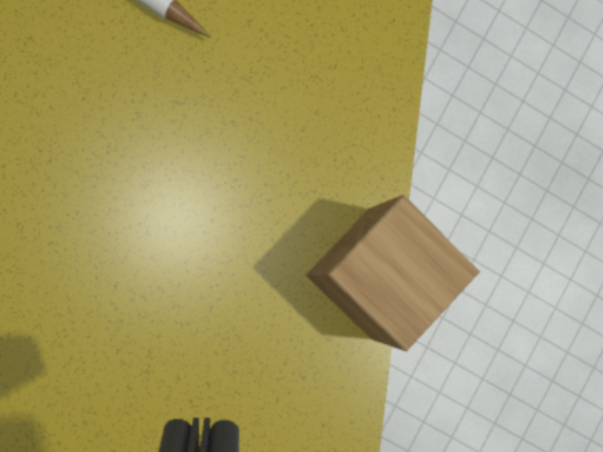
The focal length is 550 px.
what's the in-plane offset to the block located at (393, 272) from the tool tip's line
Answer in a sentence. Translate 58mm right and 3mm up.
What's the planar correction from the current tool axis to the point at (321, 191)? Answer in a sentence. 38mm right and 18mm up should do it.
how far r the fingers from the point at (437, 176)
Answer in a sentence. I'd put it at 165mm.
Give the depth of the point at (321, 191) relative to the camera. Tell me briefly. 224mm.
